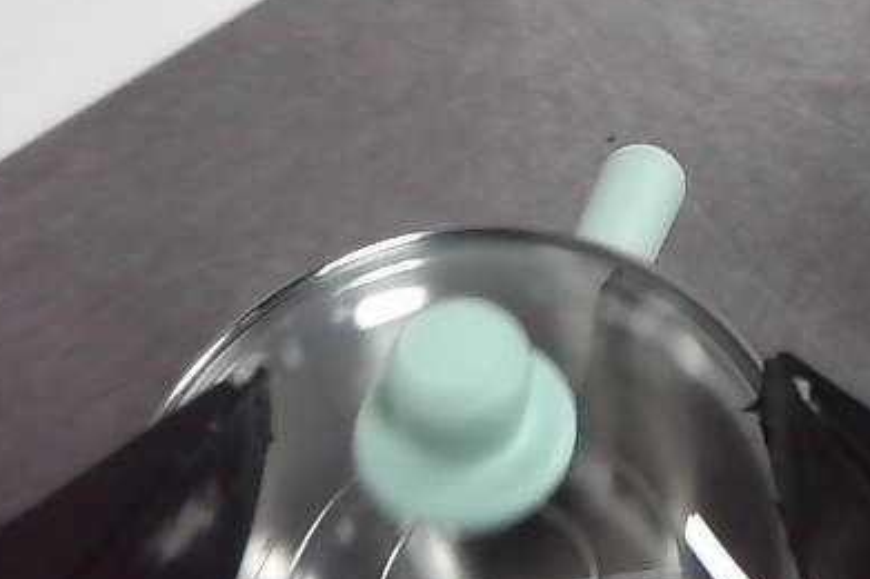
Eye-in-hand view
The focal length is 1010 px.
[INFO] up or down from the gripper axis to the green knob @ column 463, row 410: down
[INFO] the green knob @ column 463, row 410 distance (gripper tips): 8.8 cm
